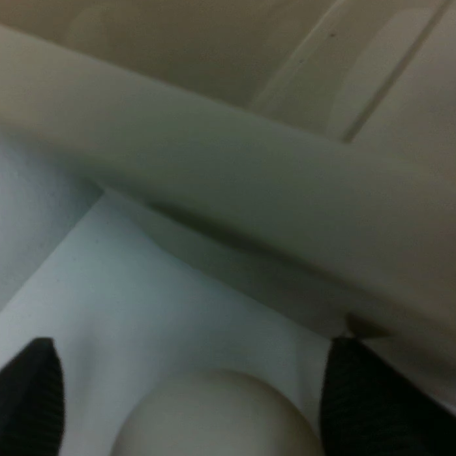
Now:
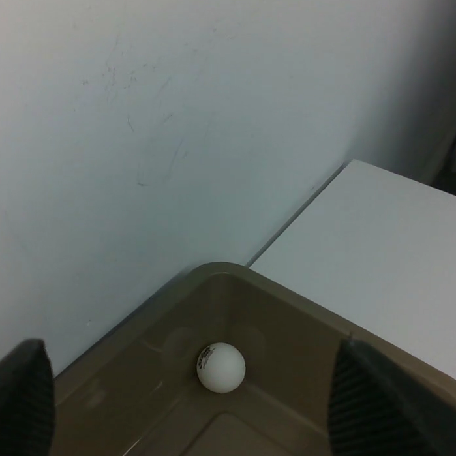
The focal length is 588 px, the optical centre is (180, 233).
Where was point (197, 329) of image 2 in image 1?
out of view
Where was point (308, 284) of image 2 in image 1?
out of view
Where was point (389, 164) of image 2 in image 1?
out of view
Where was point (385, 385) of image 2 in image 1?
on the gripper
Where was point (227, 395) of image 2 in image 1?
out of view
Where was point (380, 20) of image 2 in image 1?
out of view
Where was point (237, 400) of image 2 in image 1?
out of view
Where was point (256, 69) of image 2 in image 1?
out of view
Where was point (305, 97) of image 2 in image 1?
out of view
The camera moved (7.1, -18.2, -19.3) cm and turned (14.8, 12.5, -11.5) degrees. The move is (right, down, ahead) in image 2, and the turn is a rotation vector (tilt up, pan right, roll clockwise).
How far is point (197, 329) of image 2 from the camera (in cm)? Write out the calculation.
Match in image 1: out of view, so can't triangulate
Depth by eye ~ 46.5 cm
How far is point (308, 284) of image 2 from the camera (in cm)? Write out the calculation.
Match in image 1: out of view, so can't triangulate
Depth by eye ~ 65.4 cm
